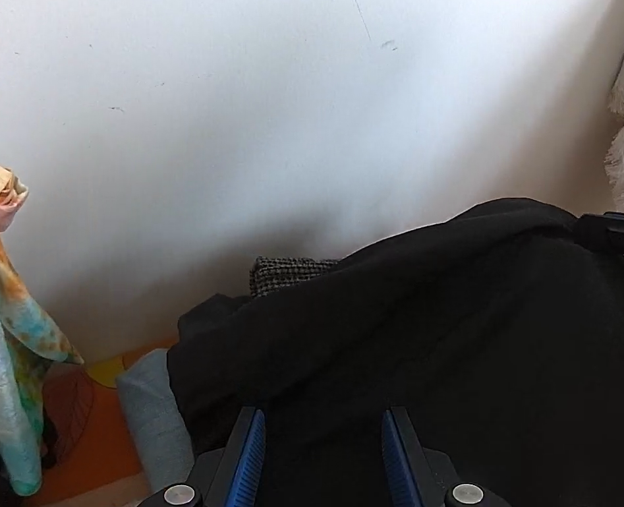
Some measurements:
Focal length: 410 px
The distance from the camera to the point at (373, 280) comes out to 0.153 m.
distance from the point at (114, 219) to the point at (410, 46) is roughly 0.180 m
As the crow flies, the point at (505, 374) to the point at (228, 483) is 0.121 m.
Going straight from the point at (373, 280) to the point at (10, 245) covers 0.168 m.
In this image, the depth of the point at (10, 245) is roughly 0.154 m.
